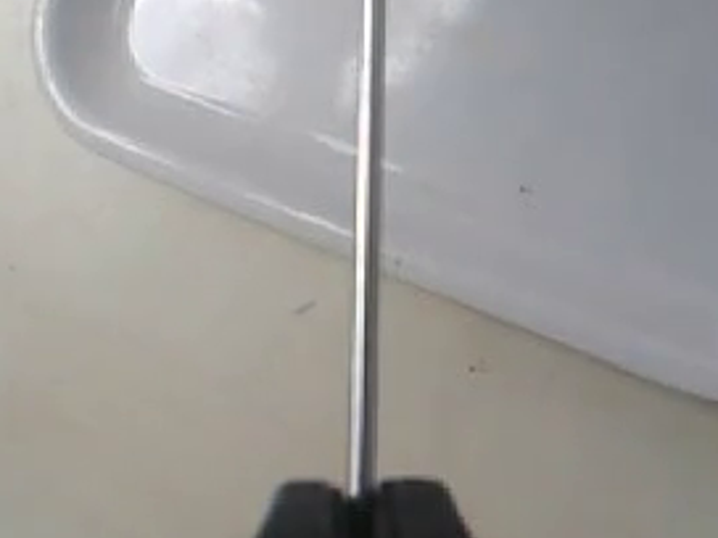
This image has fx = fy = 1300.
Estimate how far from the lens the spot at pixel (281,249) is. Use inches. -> 10.8
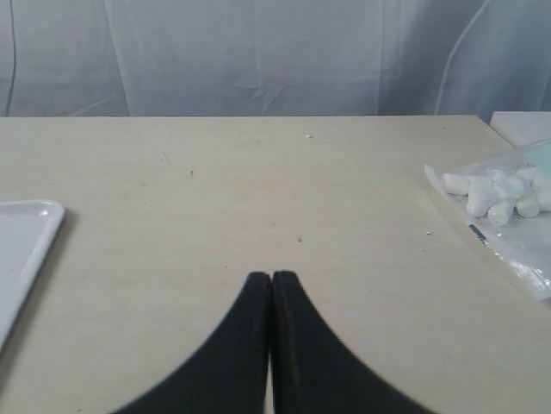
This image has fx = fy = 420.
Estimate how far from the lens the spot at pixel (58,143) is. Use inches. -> 23.9
